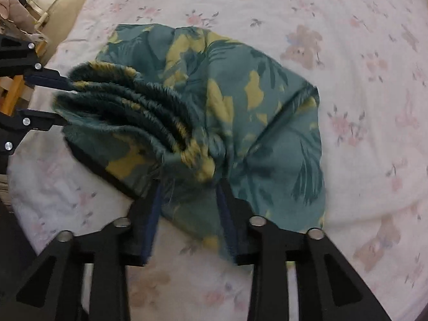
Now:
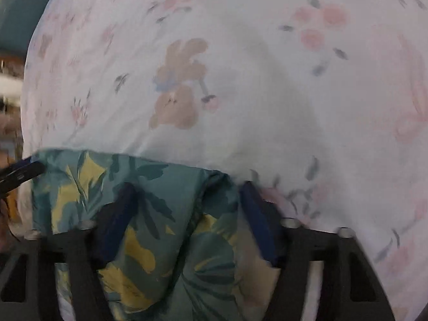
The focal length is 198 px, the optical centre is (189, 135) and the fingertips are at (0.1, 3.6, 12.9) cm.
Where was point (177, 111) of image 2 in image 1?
[303, 59]
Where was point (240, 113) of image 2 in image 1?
[334, 77]
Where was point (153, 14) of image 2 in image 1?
[288, 1]
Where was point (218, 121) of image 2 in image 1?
[323, 75]
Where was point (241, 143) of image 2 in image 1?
[333, 90]
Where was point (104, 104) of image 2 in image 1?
[235, 28]
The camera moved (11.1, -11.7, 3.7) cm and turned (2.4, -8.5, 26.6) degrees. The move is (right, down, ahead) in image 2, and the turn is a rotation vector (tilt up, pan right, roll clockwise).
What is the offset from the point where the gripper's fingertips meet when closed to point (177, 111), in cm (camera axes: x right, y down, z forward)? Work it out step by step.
Same point in image 1: (303, 59)
Lens distortion: too large to triangulate
Depth ~ 14.1 cm
Right of the camera = (x - centre x) * depth / focal length = (177 - 189) * 14.1 / 198 = -0.9 cm
Down from the camera = (y - centre y) * depth / focal length = (111 - 135) * 14.1 / 198 = -1.7 cm
Offset = (right, down, depth) - fingertips = (-0.9, -1.7, 14.1) - (0.1, 3.6, 12.9) = (-1.0, -5.3, 1.2) cm
Between the fingers? no
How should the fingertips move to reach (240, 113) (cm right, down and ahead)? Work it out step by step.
Same point in image 1: (334, 77)
Lens distortion: too large to triangulate
Depth ~ 11.7 cm
Right of the camera = (x - centre x) * depth / focal length = (240 - 189) * 11.7 / 198 = 3.0 cm
Down from the camera = (y - centre y) * depth / focal length = (113 - 135) * 11.7 / 198 = -1.3 cm
Offset = (right, down, depth) - fingertips = (3.0, -1.3, 11.7) - (0.1, 3.6, 12.9) = (2.9, -4.9, -1.2) cm
Between the fingers? no
